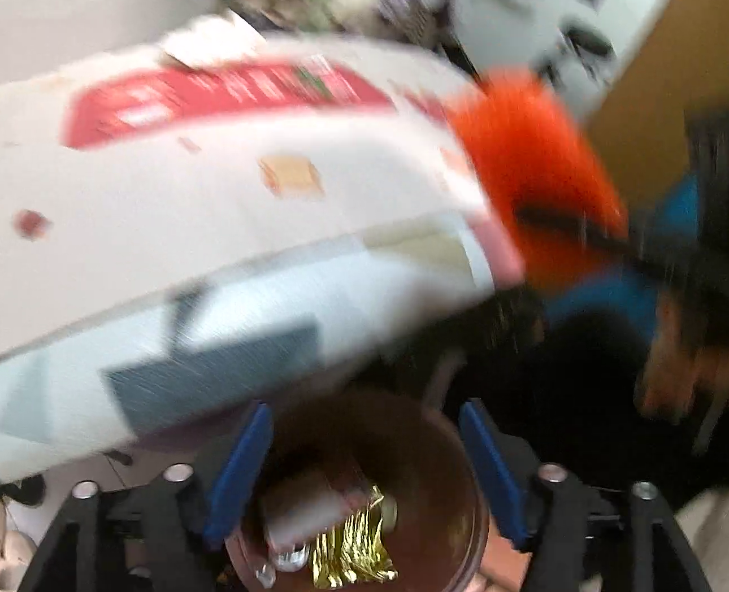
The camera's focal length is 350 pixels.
gold foil wrapper in view - True.
